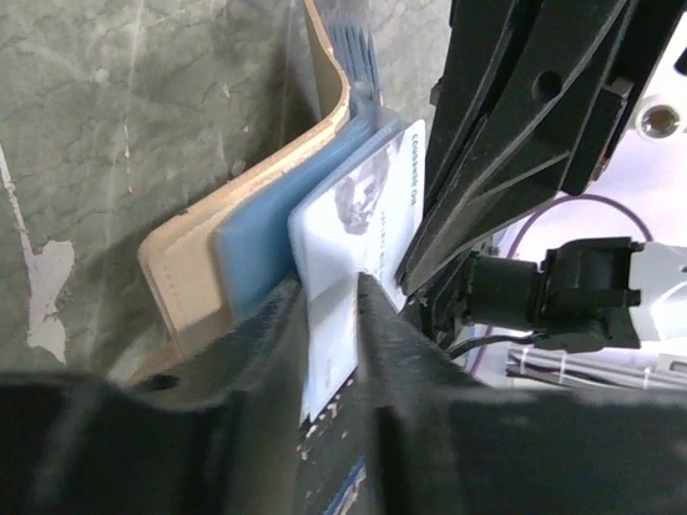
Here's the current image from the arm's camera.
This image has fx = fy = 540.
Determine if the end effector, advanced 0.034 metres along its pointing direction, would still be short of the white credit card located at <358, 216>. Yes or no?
No.

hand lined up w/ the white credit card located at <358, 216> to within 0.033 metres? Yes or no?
Yes.

